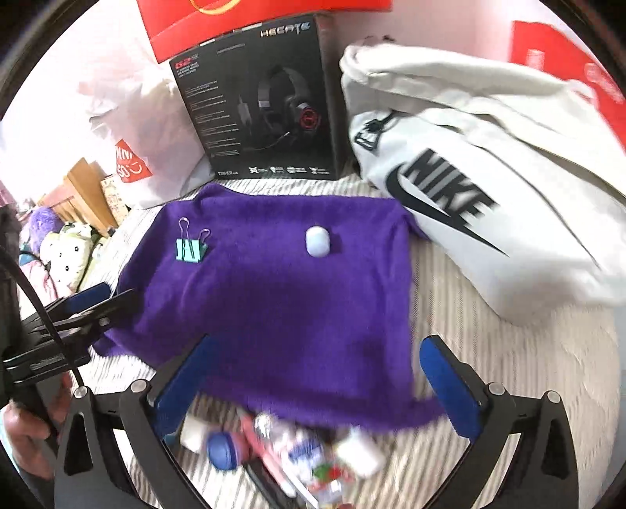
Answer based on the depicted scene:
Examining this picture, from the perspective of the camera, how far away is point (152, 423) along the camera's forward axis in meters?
0.048

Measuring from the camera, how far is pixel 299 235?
26.7 centimetres

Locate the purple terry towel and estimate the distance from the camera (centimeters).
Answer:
(274, 297), 22.9 centimeters

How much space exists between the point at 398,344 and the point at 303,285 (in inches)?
4.28

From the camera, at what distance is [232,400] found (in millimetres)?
150

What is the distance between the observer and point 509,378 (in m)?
0.151

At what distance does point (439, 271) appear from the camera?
8.89 inches

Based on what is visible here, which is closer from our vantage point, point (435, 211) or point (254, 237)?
point (435, 211)

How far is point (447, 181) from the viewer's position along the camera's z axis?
174 mm

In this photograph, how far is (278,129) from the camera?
27.4 centimetres

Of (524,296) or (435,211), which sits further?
(435,211)

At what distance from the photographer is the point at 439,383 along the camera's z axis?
83 mm

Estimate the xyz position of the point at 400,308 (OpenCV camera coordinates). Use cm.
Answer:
(6.2, 3.2, 17.5)

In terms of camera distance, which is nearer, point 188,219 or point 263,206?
point 263,206

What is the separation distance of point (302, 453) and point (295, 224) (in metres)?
0.227

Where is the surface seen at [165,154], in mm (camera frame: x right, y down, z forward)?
(-233, -169, 283)

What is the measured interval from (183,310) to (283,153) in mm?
240

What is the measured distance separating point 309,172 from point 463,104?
227mm
